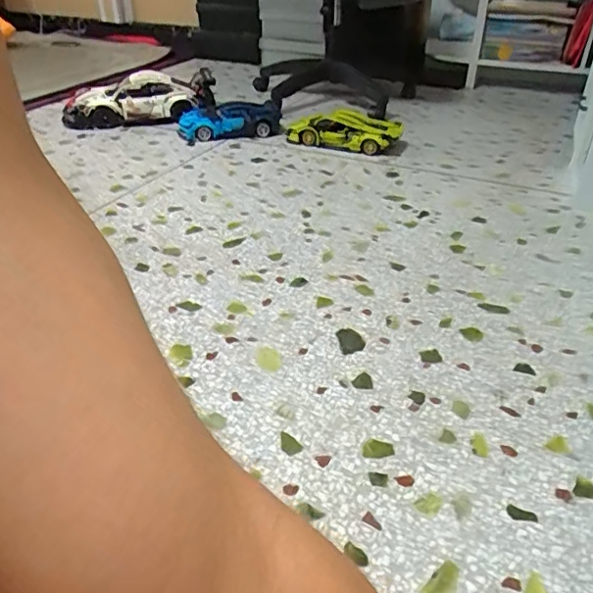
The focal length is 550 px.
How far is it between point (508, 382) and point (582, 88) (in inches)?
68.50

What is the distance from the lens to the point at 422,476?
2.187 ft

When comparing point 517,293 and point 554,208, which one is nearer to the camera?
point 517,293

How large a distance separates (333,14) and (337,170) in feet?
3.365

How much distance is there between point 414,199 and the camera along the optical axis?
1371mm

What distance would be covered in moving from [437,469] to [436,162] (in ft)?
3.618

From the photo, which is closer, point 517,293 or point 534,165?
point 517,293

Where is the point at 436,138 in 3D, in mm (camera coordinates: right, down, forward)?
(448, -505, 1752)

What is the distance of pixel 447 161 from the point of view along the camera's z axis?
5.137 ft

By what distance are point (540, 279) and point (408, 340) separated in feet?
1.151

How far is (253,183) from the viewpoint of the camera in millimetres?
1463

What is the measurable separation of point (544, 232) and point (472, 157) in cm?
49.4

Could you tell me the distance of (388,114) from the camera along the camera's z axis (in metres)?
2.024

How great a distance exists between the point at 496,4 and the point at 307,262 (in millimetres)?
1866

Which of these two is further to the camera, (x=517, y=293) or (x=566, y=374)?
(x=517, y=293)

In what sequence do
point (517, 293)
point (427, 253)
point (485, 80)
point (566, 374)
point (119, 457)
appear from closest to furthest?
point (119, 457) < point (566, 374) < point (517, 293) < point (427, 253) < point (485, 80)

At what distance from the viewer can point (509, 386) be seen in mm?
799

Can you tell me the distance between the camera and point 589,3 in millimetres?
1866

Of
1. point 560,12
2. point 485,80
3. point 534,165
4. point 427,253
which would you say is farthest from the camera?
point 485,80

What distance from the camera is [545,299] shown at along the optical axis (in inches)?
39.84

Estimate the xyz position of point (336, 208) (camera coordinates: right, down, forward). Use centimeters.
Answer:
(9.7, -21.3, 132.4)

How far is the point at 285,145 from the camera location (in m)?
1.725

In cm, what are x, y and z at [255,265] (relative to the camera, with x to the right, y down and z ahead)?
(-8.3, -6.3, 110.7)
